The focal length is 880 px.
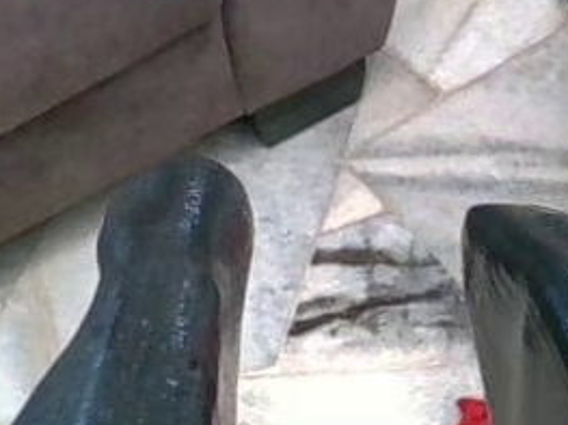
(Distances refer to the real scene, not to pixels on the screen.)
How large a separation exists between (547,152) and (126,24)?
17.48 inches

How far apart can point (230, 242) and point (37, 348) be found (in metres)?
0.77

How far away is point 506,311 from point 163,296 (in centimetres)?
3.4

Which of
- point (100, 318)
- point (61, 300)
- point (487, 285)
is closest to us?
point (100, 318)

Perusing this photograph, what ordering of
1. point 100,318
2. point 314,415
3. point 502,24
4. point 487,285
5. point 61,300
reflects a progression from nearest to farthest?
point 100,318 < point 487,285 < point 314,415 < point 61,300 < point 502,24

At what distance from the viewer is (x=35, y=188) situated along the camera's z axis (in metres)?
0.76

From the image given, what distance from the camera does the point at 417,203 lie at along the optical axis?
861 mm

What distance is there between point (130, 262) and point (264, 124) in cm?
81.7

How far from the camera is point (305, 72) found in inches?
33.02

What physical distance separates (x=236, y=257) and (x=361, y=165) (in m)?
0.81

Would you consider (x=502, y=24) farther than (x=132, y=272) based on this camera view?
Yes

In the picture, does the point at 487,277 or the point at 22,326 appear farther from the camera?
the point at 22,326

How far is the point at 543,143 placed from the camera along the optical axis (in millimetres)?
883

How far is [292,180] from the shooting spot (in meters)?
0.90

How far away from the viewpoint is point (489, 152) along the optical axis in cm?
88.5

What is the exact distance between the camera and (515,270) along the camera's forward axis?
3.20 inches

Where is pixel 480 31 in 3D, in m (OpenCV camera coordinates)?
(0.221, -0.205, 0.984)

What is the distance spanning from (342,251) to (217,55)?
8.68 inches

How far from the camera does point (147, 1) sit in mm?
659

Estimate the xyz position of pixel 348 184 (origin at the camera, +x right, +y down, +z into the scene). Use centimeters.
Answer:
(6.4, -2.9, 88.3)

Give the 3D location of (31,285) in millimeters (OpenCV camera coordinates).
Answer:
(-244, 70, 860)

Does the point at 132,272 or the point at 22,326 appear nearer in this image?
the point at 132,272

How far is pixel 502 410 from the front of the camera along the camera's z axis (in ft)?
0.30
